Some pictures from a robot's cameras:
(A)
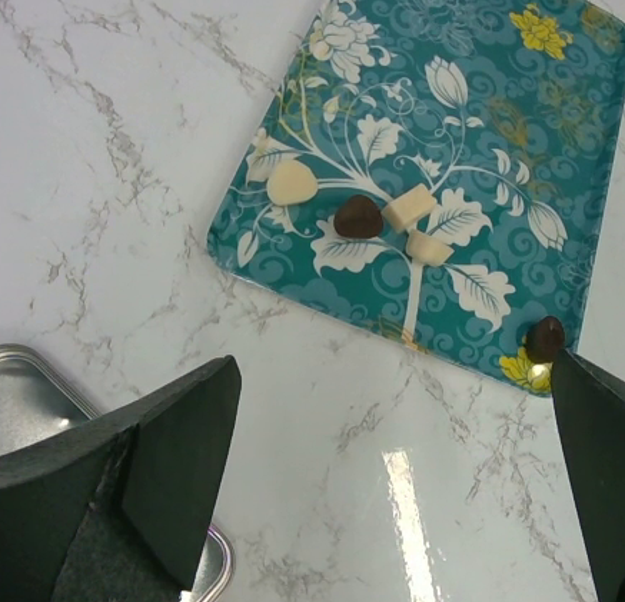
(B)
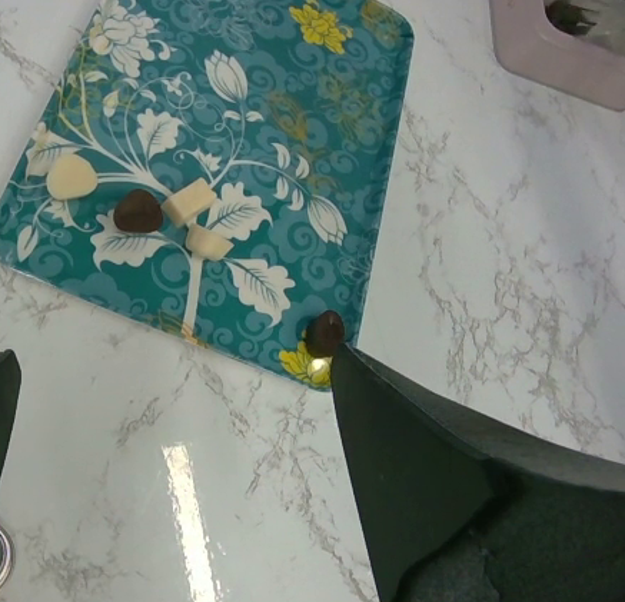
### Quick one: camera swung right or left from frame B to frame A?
Left.

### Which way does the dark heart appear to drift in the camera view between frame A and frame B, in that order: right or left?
Left.

